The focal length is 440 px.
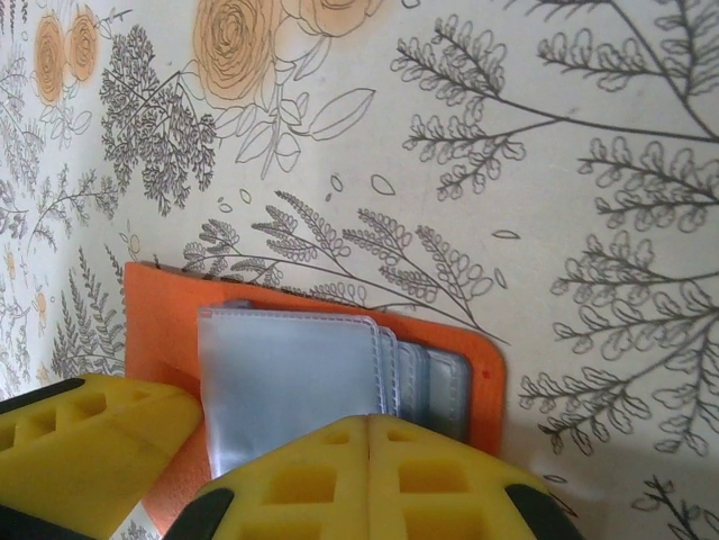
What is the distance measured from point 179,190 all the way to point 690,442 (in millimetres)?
147

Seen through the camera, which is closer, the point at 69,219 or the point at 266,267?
the point at 266,267

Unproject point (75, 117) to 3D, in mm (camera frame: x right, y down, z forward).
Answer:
(-129, -68, 195)

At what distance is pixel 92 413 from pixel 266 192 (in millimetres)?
90

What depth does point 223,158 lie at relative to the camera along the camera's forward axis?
13.0 cm

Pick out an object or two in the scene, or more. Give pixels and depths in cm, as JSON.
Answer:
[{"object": "card holder", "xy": [485, 377], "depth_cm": 8.4}]

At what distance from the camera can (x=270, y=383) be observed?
0.356 feet

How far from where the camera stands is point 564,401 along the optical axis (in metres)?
0.076

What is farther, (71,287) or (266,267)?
(71,287)

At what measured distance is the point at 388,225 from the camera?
0.313ft

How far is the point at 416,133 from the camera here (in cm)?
8.9

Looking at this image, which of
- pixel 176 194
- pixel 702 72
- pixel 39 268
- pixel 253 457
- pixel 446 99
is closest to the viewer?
pixel 702 72

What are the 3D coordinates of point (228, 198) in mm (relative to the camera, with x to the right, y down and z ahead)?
(-40, -21, 130)

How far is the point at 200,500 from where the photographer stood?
0.061m

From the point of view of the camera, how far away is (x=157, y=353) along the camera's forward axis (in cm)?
15.5

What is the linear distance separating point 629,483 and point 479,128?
6.5 cm

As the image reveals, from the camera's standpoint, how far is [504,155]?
7.8 cm

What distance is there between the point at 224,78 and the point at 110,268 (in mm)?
105
